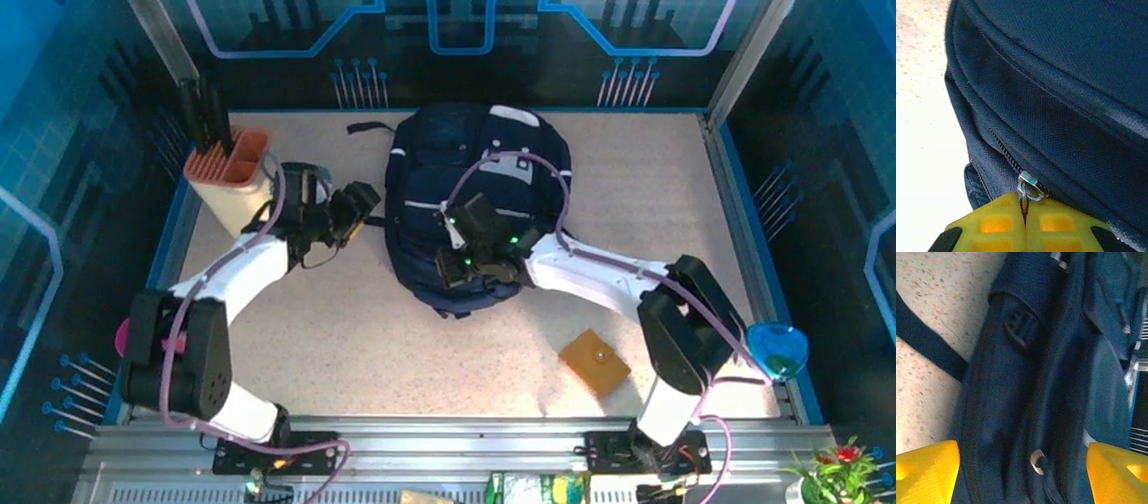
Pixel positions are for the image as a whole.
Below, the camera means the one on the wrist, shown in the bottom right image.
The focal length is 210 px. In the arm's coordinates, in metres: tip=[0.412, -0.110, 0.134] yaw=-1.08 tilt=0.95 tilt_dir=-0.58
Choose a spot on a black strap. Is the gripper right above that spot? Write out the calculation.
Black strap: at (904, 331)
Where the gripper would land: (911, 411)
Gap right in the picture: about -0.004 m
Gap up in the picture: about 0.067 m
Picture right, in the arm's axes = (cos(yaw), sin(yaw)) = (cos(-1.08), sin(-1.08)) = (0.471, -0.882)
Picture up, in the arm's axes = (-sin(yaw), cos(yaw)) = (0.882, 0.471)
Move = gap right * picture right + gap up * picture up = -0.004 * (0.471, -0.882) + 0.067 * (0.882, 0.471) = (0.057, 0.035) m
Target = tip + move = (0.412, -0.110) + (0.057, 0.035) = (0.469, -0.075) m
Length of the move = sqrt(0.057^2 + 0.035^2) = 0.067 m
Lined up (within 0.02 m)? 0.067 >= 0.02, so no
